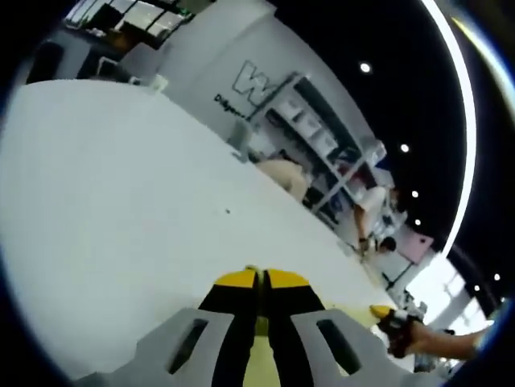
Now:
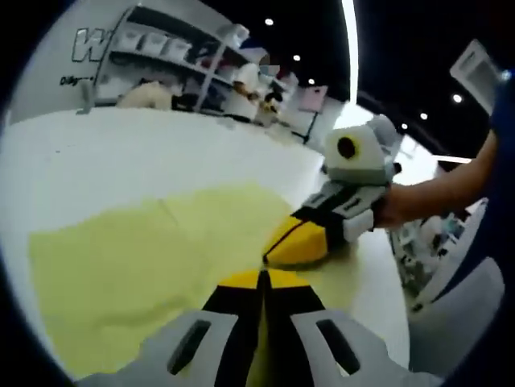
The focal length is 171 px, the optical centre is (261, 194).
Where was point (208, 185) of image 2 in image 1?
[207, 252]
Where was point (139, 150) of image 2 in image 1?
[127, 208]
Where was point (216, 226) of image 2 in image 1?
hidden
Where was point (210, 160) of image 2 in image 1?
[214, 217]
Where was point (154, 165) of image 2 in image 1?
[143, 229]
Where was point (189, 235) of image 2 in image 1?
hidden
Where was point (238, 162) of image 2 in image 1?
[248, 216]
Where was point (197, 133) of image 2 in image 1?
[202, 183]
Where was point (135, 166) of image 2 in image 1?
[119, 230]
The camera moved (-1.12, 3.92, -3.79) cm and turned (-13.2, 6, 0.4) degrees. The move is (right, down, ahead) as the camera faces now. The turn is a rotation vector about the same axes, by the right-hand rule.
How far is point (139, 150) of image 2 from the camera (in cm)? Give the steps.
Match in image 1: (127, 208)
Lens distortion: too large to triangulate
Depth by eye ≈ 16.7 cm
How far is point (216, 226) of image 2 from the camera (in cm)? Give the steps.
Match in image 1: hidden, so can't triangulate
Depth by eye ≈ 19.1 cm
